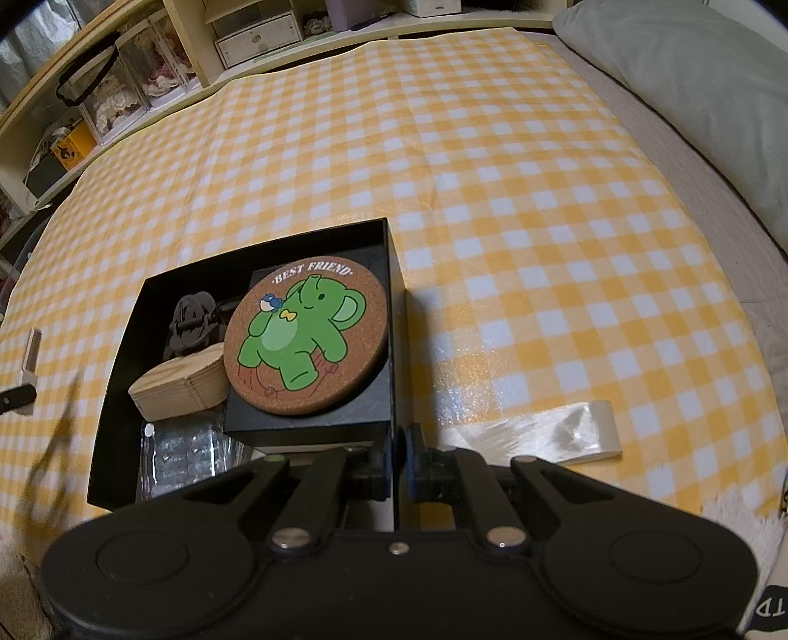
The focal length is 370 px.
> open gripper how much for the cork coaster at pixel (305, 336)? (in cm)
9.6 cm.
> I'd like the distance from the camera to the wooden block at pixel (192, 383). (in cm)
18.3 cm.
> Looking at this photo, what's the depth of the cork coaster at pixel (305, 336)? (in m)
0.185 m.
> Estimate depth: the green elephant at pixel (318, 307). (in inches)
7.6 in.
